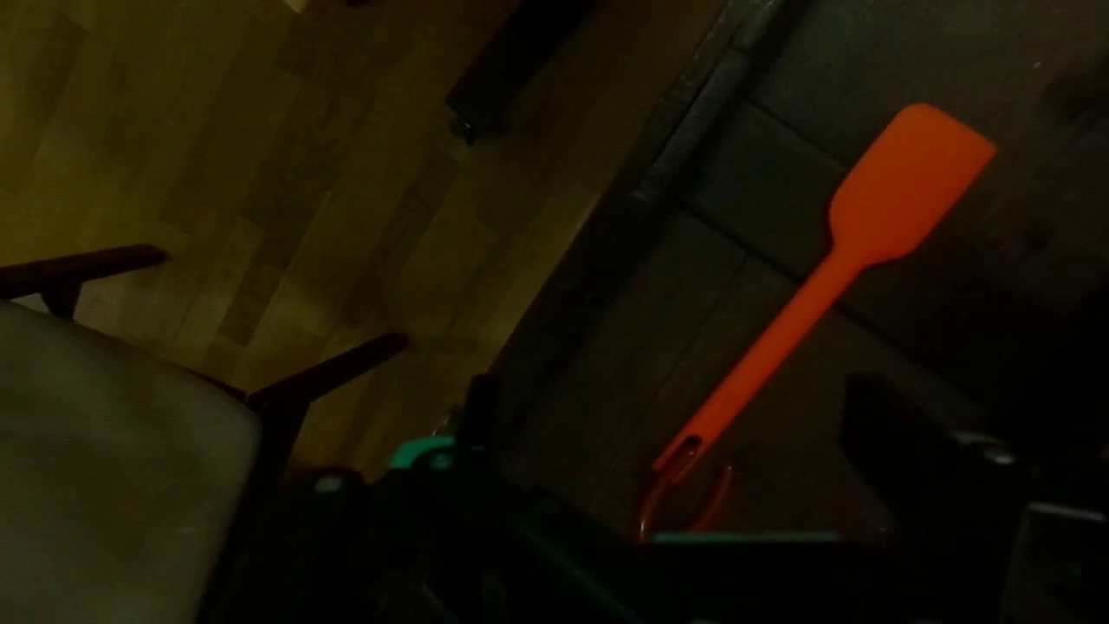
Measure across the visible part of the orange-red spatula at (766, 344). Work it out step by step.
Real size ~ 26.5 cm
Opposite edges: (658, 471), (957, 122)
Size in pixels = sqrt((957 - 658)**2 + (471 - 122)**2) = 460 px
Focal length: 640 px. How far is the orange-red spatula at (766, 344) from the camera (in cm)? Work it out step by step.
Depth = focal length * real size / size in pixels = 640 * 26.5 / 460 = 36.9 cm
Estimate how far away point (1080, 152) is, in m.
0.36
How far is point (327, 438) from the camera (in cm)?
124.9
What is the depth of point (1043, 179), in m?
0.36
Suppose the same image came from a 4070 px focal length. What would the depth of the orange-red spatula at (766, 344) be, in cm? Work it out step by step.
Depth = focal length * real size / size in pixels = 4070 * 26.5 / 460 = 234.5 cm
